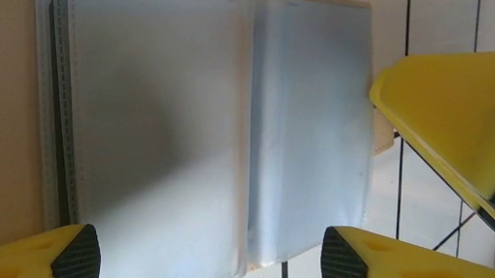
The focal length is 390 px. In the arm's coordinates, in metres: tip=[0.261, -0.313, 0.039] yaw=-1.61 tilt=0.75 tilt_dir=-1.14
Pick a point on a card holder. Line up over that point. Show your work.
Card holder: pixel (163, 116)
Spot straight below the gripper: (158, 211)
Offset right in the picture ≈ 0.003 m
Offset up in the picture ≈ 0.028 m
Picture right, in the arm's axes = (cos(yaw), sin(yaw)) = (cos(-1.61), sin(-1.61)) = (-0.039, -0.999)
Picture up, in the arm's axes = (-sin(yaw), cos(yaw)) = (0.999, -0.039)
Move = offset right × picture right + offset up × picture up = 0.003 × (-0.039, -0.999) + 0.028 × (0.999, -0.039) = (0.028, -0.004) m
New position = tip + move = (0.261, -0.313) + (0.028, -0.004) = (0.289, -0.317) m
Distance to move = √(0.028² + (-0.004)²) = 0.028 m
Lined up already (within 0.02 m)? 0.028 ≥ 0.02, so no
